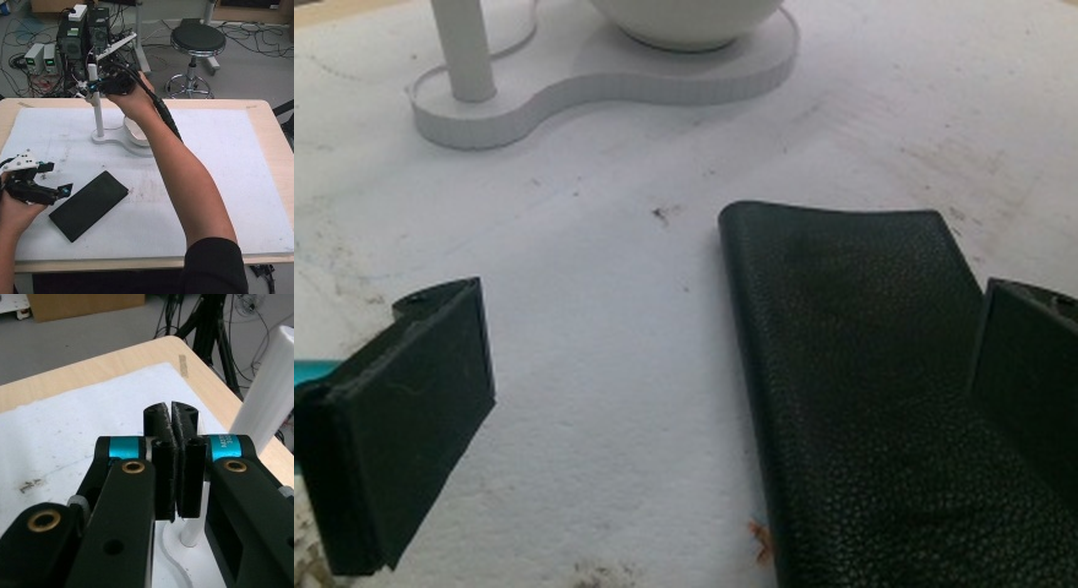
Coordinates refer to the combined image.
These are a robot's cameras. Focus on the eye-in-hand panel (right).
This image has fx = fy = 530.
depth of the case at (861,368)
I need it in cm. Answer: 17.0
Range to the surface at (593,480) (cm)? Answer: 15.1
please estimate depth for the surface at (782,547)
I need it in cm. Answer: 13.5
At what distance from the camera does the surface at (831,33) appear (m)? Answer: 0.392
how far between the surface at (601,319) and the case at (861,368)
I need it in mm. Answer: 90
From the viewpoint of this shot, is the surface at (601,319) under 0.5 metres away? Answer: yes
